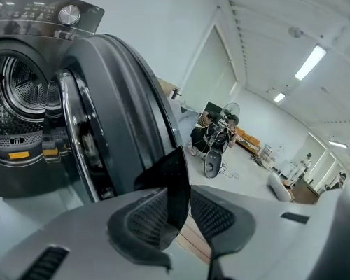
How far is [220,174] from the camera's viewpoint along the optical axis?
70.81 inches

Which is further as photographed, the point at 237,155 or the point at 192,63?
the point at 237,155

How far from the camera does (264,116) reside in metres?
3.854

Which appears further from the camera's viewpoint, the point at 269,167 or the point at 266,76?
the point at 269,167

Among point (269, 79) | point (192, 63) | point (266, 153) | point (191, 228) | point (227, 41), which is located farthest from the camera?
point (266, 153)

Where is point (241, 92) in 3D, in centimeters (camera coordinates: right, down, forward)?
(317.3, -225.7, 427.1)

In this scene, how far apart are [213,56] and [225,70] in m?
1.060

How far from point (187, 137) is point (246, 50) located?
2991 mm

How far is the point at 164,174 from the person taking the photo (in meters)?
0.102

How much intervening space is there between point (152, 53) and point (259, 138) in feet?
17.498

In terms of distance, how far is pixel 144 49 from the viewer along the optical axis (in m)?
0.910

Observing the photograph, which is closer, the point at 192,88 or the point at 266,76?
the point at 192,88

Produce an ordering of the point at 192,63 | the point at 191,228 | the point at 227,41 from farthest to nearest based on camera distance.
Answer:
the point at 227,41, the point at 192,63, the point at 191,228

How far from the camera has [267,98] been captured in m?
3.565

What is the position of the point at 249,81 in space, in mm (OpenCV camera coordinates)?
(3120, -2460, 3523)

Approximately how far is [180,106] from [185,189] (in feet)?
3.933

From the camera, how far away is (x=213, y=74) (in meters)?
2.289

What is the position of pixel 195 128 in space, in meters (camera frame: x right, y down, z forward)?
(0.396, -0.221, 1.988)

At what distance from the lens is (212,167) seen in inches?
63.95

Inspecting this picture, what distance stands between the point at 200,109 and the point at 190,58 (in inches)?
62.11

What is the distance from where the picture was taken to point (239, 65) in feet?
8.927

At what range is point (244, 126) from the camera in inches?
176.30

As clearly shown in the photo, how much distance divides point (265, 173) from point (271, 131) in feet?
7.118
